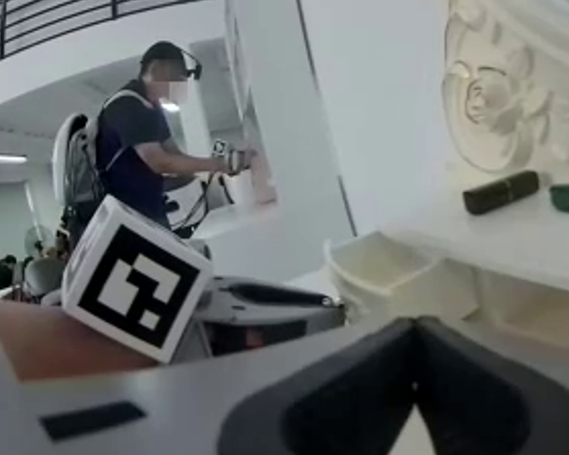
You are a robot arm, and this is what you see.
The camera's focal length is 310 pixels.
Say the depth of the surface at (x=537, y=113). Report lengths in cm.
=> Estimated at 18.6 centimeters.
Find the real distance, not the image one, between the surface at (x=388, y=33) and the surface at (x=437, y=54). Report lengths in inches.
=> Looks like 6.6 inches.
